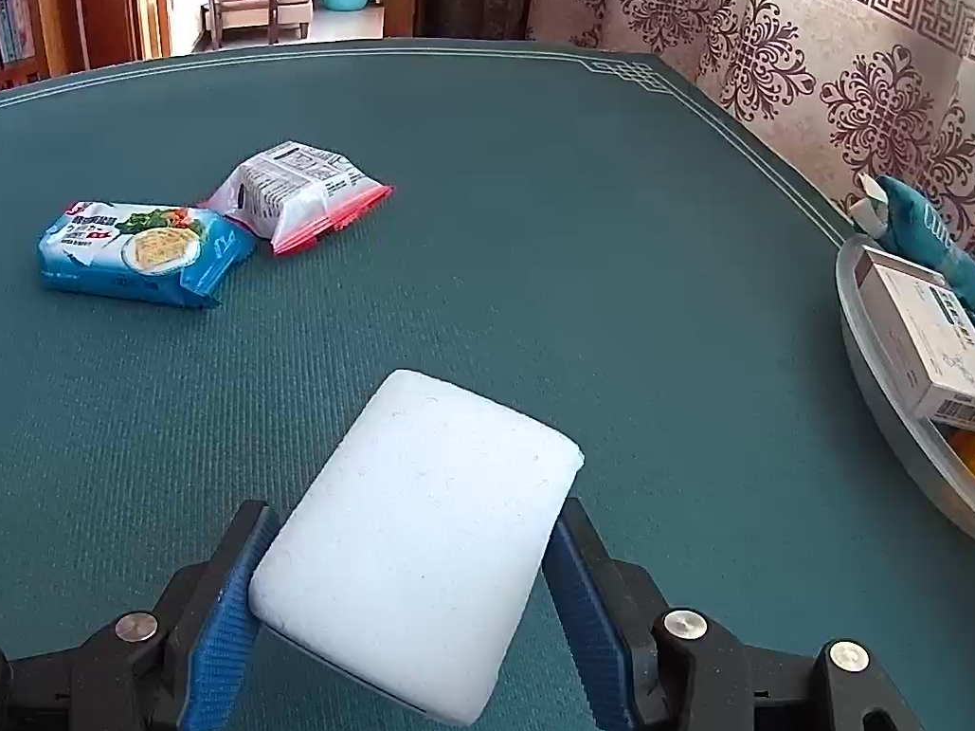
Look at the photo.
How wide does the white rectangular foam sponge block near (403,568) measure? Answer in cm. 4.4 centimetres
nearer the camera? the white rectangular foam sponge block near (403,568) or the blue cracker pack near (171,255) the white rectangular foam sponge block
